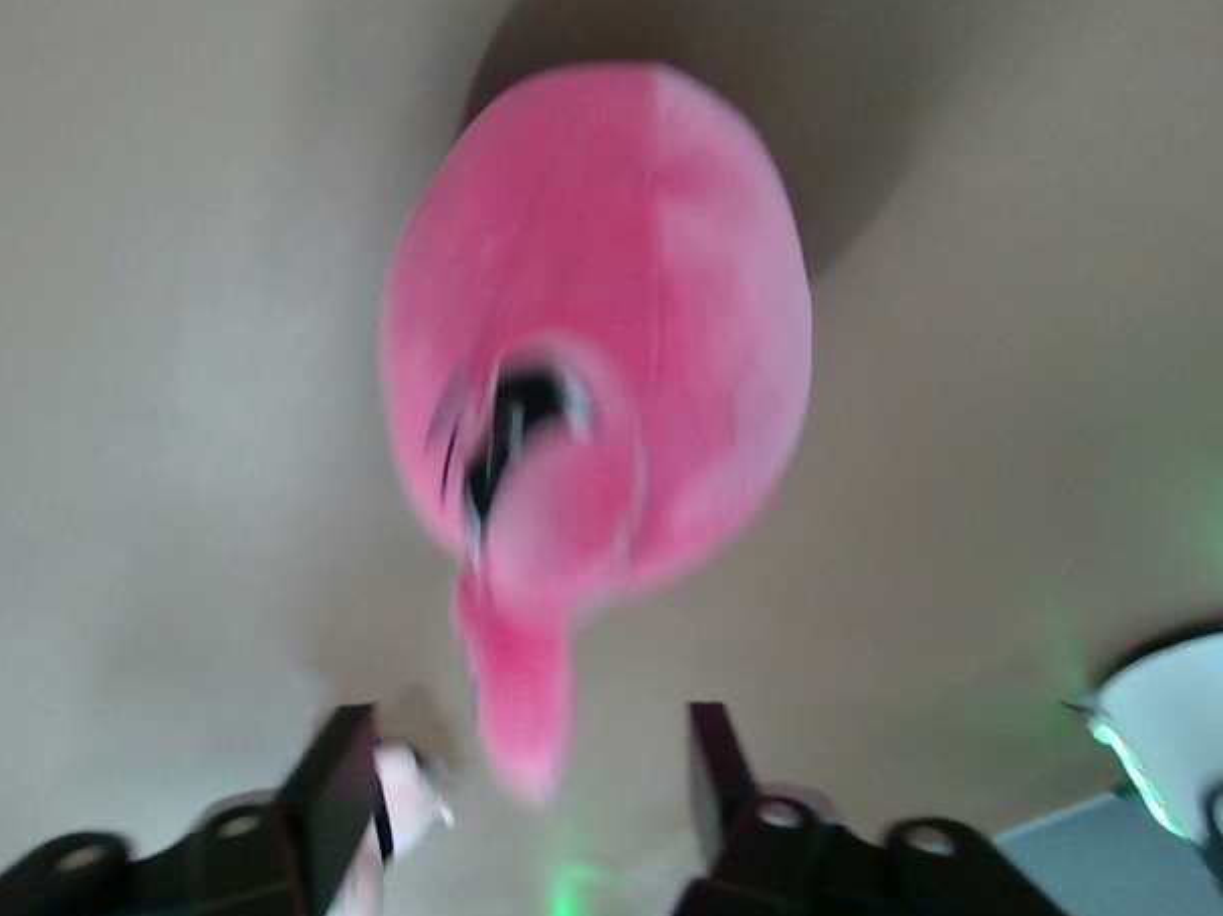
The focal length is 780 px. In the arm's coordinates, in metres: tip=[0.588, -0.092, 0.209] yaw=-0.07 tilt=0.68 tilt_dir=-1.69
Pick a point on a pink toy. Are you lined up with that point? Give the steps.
Pink toy: at (598, 325)
Going straight down, the gripper lands at: (539, 605)
Gap right in the picture ~ 0.014 m
Gap up in the picture ~ 0.042 m
Picture right, in the arm's axes = (cos(yaw), sin(yaw)) = (cos(-0.07), sin(-0.07)) = (0.998, -0.070)
Picture up, in the arm's axes = (-sin(yaw), cos(yaw)) = (0.070, 0.998)
Move = gap right * picture right + gap up * picture up = 0.014 * (0.998, -0.070) + 0.042 * (0.070, 0.998) = (0.017, 0.041) m
Goal = tip + move = (0.588, -0.092) + (0.017, 0.041) = (0.605, -0.051) m
Length of the move = sqrt(0.017**2 + 0.041**2) = 0.044 m
Lined up (within 0.02 m)? 0.044 >= 0.02, so no
